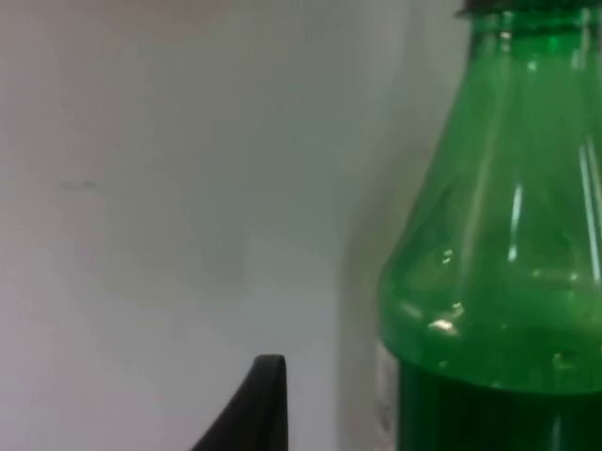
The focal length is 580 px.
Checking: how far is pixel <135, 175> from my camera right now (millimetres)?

149 millimetres

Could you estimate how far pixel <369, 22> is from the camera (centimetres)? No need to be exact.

14 centimetres

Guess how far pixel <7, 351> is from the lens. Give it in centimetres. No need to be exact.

16 centimetres

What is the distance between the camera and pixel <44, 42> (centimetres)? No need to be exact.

14 centimetres

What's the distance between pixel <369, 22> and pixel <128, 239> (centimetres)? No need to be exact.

8 centimetres

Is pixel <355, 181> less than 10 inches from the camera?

Yes

